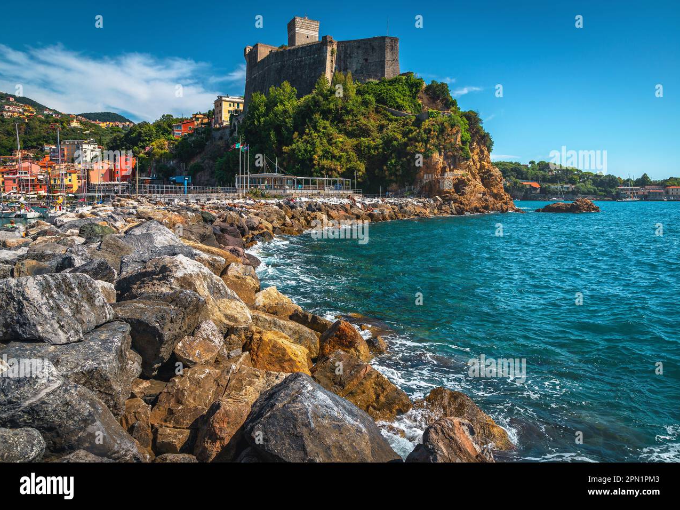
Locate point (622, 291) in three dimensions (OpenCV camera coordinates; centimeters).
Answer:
(1179, 150, 1729)

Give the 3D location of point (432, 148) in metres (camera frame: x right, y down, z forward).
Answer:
(12.66, -14.52, 56.41)

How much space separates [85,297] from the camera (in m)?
5.91

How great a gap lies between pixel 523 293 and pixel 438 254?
8.61m

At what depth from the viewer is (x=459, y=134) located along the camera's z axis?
195 ft

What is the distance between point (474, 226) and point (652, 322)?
30749mm

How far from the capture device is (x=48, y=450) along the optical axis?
420 cm

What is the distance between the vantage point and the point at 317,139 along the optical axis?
193ft

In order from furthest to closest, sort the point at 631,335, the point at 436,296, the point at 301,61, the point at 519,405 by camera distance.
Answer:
the point at 301,61
the point at 436,296
the point at 631,335
the point at 519,405

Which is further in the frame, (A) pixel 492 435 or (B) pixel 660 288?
(B) pixel 660 288

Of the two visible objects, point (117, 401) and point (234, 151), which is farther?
point (234, 151)

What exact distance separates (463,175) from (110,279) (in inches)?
2317

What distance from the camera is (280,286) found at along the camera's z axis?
15.6 m

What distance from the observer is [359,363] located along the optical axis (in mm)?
7403

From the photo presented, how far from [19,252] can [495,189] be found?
2610 inches

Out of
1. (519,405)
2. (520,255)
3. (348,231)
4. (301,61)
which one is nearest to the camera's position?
(519,405)

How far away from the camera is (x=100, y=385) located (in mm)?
5053

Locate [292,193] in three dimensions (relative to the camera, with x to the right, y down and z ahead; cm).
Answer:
(-544, -700, 4740)

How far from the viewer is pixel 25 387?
423 centimetres

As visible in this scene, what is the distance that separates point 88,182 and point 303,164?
38.7 meters

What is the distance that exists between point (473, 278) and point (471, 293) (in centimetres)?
302

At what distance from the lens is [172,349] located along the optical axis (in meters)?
6.58

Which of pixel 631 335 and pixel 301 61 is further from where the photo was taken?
pixel 301 61
